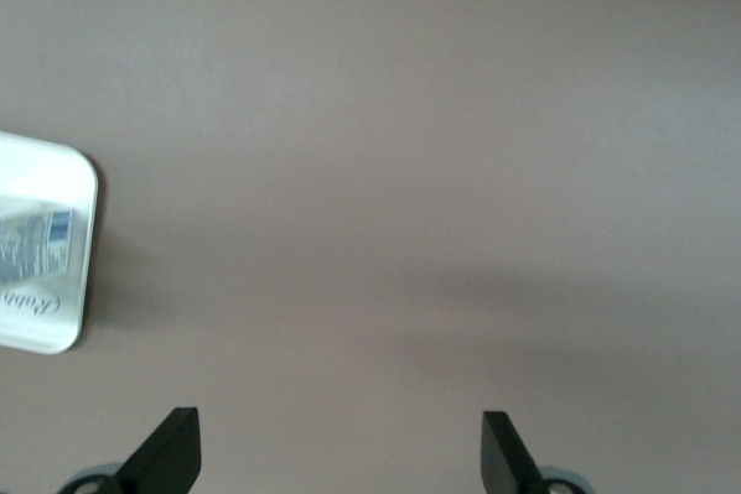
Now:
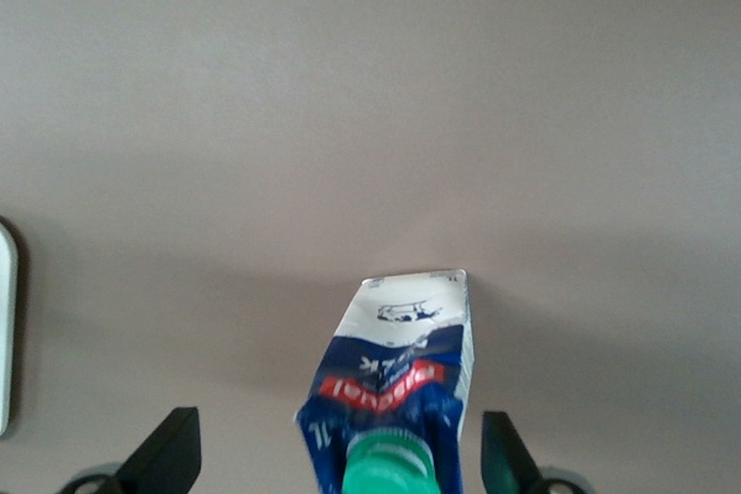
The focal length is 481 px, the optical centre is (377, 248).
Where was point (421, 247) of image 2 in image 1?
[426, 165]
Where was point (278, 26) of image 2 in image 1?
[323, 8]
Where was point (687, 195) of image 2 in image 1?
[597, 125]
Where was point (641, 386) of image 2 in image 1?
[575, 258]
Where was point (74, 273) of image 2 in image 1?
[148, 198]
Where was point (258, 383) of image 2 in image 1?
[302, 278]
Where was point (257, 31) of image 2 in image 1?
[307, 11]
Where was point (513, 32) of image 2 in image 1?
[486, 17]
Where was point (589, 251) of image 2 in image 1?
[538, 165]
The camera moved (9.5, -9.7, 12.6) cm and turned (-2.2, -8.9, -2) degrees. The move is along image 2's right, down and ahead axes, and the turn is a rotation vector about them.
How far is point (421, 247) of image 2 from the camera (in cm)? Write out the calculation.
Match in image 1: (426, 165)
Lens distortion: small
With the camera's turn undone = (426, 165) rotated by (2.2, 8.9, 2) degrees = (507, 146)
Parallax in y = 146 - 247 = -101 px
Pixels from centre = 146 - 248 = -102 px
Depth = (focal length * move down - pixels from centre * move ahead) / parallax = (481 * (-9.7) - (-102) * 12.6) / (-101) = (-4665.7 - (-1285.2)) / (-101) = -3380.5 / (-101) = 33.5 cm
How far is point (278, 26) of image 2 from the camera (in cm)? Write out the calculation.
Match in image 1: (323, 8)
Lens distortion: small
With the camera's turn undone = (323, 8) rotated by (2.2, 8.9, 2) degrees = (406, -15)
Parallax in x = 406 - 278 = 128 px
Pixels from centre = 406 - 377 = 29 px
Depth = (focal length * move right - pixels from centre * move ahead) / parallax = (481 * 9.5 - 29 * 12.6) / 128 = (4569.5 - 365.4) / 128 = 4204.1 / 128 = 32.8 cm
